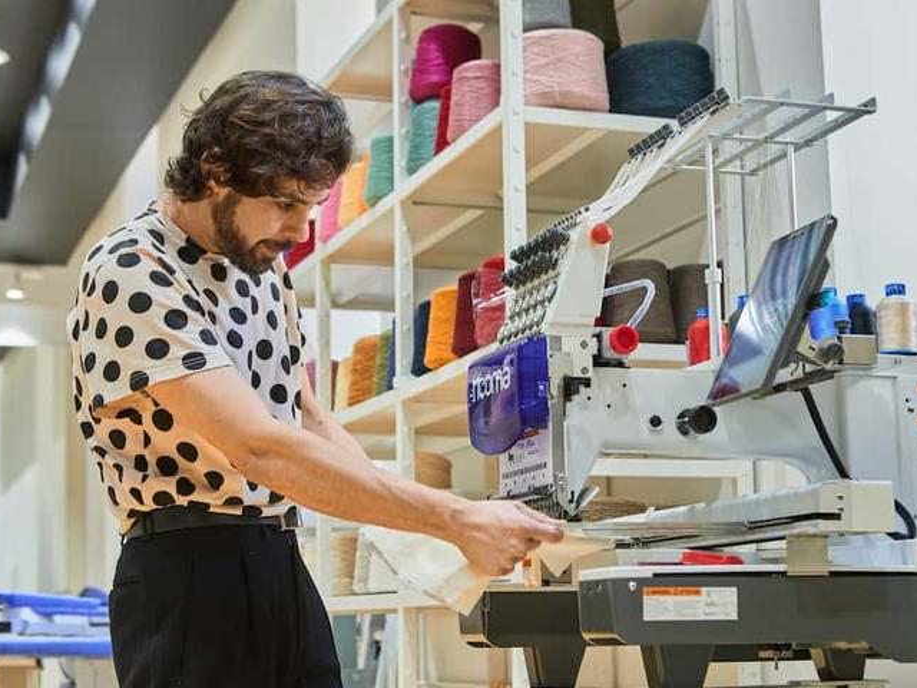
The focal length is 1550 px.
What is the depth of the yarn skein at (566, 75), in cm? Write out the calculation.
Edges: (523, 72), (606, 72)
Actual size ≈ 16.1 cm
Size in the image = 606 − 523 = 83 px
Depth = focal length × actual size / size in the image = 1550 × 16.1 / 83 = 300.7 cm
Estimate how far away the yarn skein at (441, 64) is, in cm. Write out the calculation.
Edges: (409, 98), (476, 33)
Actual size ≈ 21.4 cm
Size in the image = √((476 − 409)² + (98 − 33)²) = 93 px
Depth = focal length × actual size / size in the image = 1550 × 21.4 / 93 = 356.7 cm
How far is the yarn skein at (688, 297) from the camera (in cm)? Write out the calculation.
Edges: (682, 264), (683, 340)
Actual size ≈ 14.4 cm
Size in the image = √((683 − 682)² + (340 − 264)²) = 76 px
Depth = focal length × actual size / size in the image = 1550 × 14.4 / 76 = 293.7 cm
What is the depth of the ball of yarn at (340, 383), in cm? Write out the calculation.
Edges: (343, 358), (340, 409)
Actual size ≈ 13.8 cm
Size in the image = √((343 − 340)² + (409 − 358)²) = 51 px
Depth = focal length × actual size / size in the image = 1550 × 13.8 / 51 = 419.4 cm
